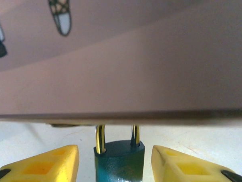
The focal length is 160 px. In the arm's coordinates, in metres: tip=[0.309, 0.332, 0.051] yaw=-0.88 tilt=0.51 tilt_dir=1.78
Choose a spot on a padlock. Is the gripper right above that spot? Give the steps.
Padlock: at (118, 169)
Going straight down, the gripper lands at: (115, 152)
Offset right in the image ≈ 0.007 m
Offset up in the image ≈ -0.001 m
Image right, in the arm's axes = (cos(yaw), sin(yaw)) = (cos(-0.88), sin(-0.88)) = (0.637, -0.771)
Image up, in the arm's axes = (-sin(yaw), cos(yaw)) = (0.771, 0.637)
Move = offset right · image right + offset up · image up = 0.007 · (0.637, -0.771) + (-0.001) · (0.771, 0.637) = (0.004, -0.006) m
New position = tip + move = (0.309, 0.332) + (0.004, -0.006) = (0.313, 0.326) m
Distance to move = √(0.004² + (-0.006)²) = 0.007 m
Lined up (within 0.02 m)? 0.007 < 0.02, so yes
